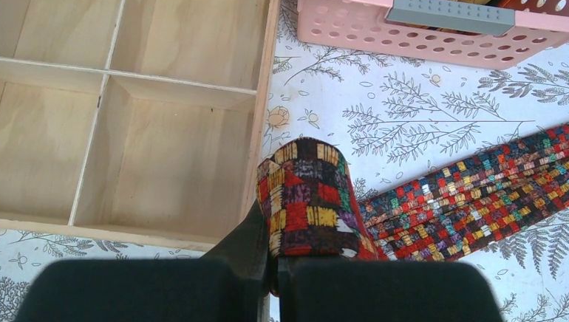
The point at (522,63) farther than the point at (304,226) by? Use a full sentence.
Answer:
How much farther the point at (522,63) is than the point at (304,226) from the camera: 21.0 cm.
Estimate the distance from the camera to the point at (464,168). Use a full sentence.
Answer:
The point at (464,168) appears at a camera distance of 26.3 cm.
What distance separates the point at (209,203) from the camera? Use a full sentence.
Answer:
The distance from the camera to the point at (209,203) comes out to 25.1 cm.
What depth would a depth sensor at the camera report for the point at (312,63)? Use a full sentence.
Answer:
The estimated depth of the point at (312,63) from the camera is 28.0 cm.
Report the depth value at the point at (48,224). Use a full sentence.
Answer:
The point at (48,224) sits 19.9 cm from the camera.
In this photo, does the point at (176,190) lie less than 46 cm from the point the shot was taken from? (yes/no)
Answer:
yes
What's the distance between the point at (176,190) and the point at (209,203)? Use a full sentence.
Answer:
From the point at (176,190) to the point at (209,203) it is 2.8 cm.
